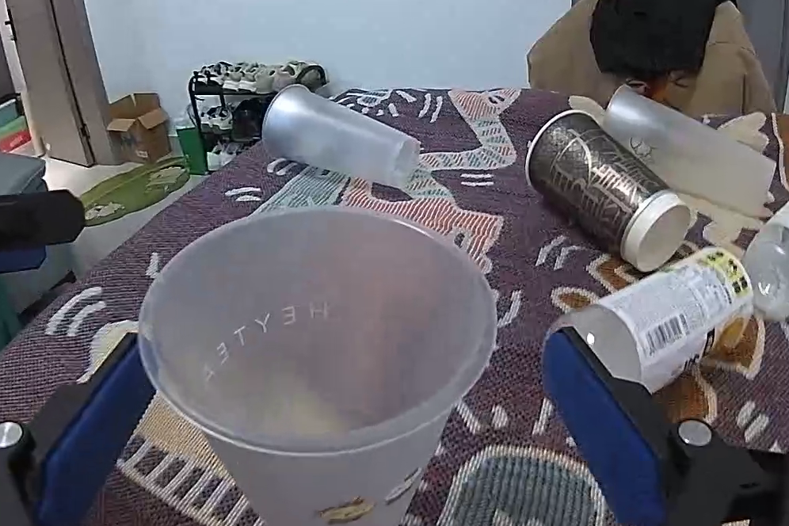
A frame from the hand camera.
Operator: Pushing the frosted plastic cup at (306,127) in a straight line until it touches the dark metallic cup at (574,162): which way does the frosted plastic cup at (306,127) travel in the camera's view, left or right?
Robot: right
Operator: Left or right: which direction should I push the dark metallic cup at (574,162) to widen its gap from the photo's centre line?
Robot: right
